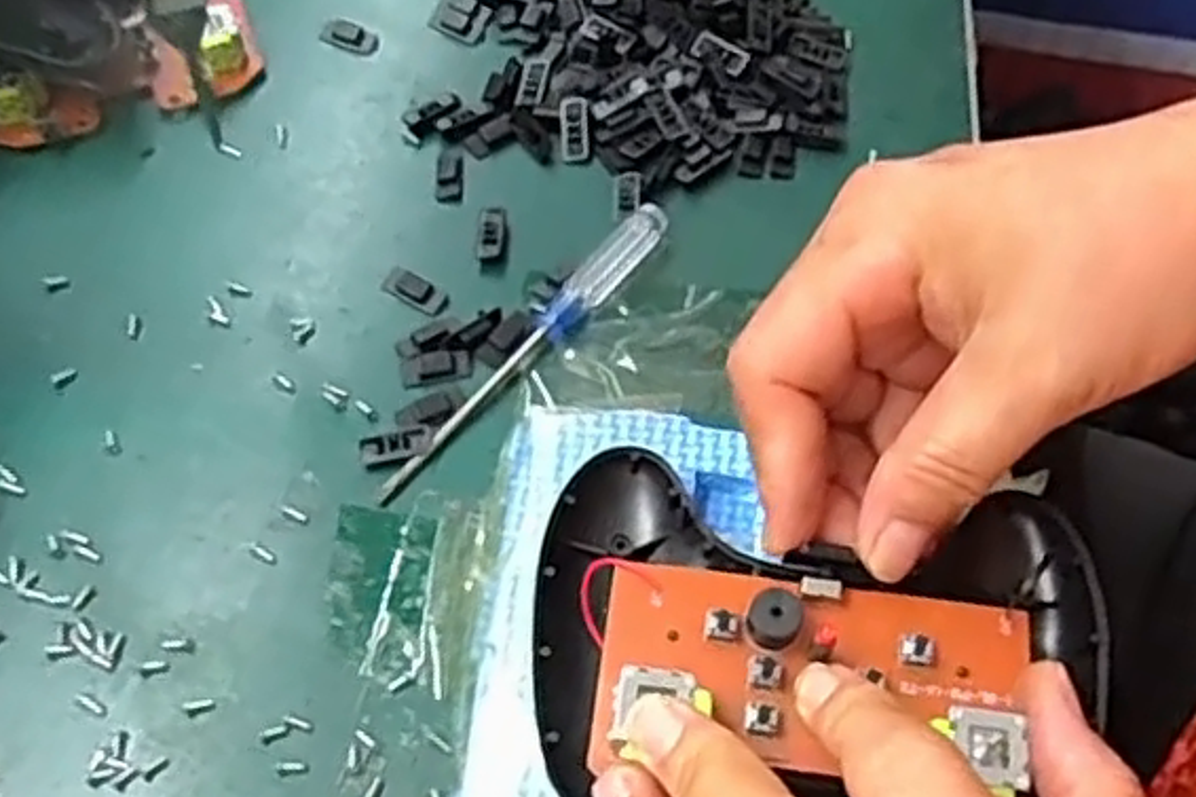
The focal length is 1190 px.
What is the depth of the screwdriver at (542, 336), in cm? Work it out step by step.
Edge pixels: (663, 211), (384, 505)
Real size across the line of sight: about 11.4 cm
Size in the image = sqrt((663 - 384)^2 + (505 - 211)^2) = 405 px
Distance from the camera = focal length * real size / size in the image = 1190 * 11.4 / 405 = 33.5 cm
